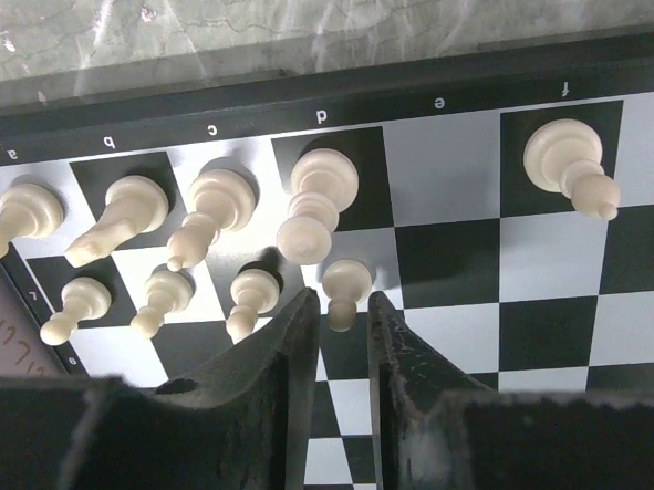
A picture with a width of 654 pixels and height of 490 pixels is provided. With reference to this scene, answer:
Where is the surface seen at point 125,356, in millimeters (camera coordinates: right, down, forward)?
(-77, 43, 189)

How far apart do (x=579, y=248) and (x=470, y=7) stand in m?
0.077

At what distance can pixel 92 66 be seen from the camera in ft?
0.490

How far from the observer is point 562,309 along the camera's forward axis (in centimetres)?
15.2

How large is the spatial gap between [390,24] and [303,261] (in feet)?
0.238

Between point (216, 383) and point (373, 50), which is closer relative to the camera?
point (216, 383)

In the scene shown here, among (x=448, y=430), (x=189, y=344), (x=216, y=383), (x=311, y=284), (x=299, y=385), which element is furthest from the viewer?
(x=189, y=344)

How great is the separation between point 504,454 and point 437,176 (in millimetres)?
110

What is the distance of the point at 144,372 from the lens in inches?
7.58

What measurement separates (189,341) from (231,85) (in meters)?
0.096

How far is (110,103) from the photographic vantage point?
0.139 metres

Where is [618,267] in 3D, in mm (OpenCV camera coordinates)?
(91, 7, 141)

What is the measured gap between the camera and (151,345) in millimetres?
184

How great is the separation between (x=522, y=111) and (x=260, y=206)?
80 mm

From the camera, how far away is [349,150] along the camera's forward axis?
5.28 inches

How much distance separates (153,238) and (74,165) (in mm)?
31

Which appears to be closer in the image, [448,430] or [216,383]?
[448,430]

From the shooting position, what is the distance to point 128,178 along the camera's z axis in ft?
0.474

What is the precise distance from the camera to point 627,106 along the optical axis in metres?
0.117

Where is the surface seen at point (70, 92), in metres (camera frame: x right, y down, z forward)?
(-0.080, -0.048, 0.154)

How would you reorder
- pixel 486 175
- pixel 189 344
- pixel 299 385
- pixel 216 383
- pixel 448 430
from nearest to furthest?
1. pixel 448 430
2. pixel 216 383
3. pixel 299 385
4. pixel 486 175
5. pixel 189 344

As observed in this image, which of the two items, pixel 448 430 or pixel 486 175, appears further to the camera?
pixel 486 175

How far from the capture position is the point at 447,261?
14.8 centimetres
